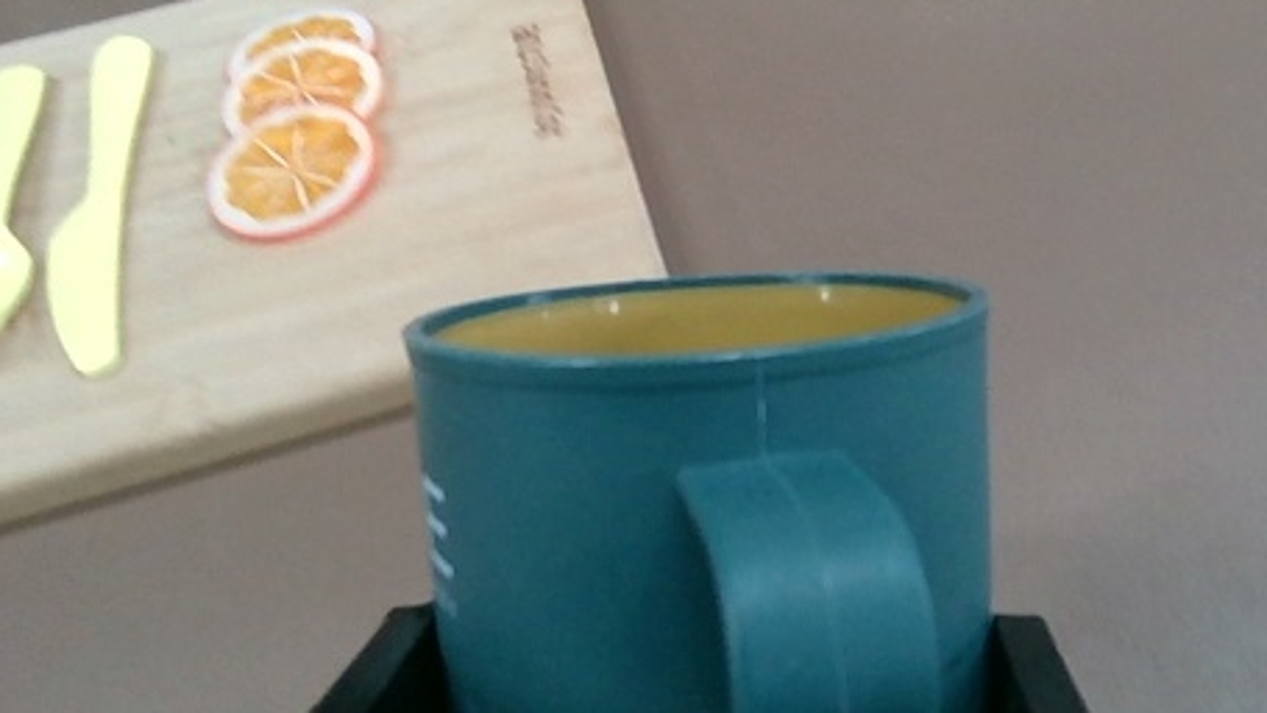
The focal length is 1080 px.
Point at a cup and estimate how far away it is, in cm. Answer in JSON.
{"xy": [705, 491], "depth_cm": 11.3}
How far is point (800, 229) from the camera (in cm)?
35.2
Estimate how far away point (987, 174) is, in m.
0.361
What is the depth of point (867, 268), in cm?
33.8
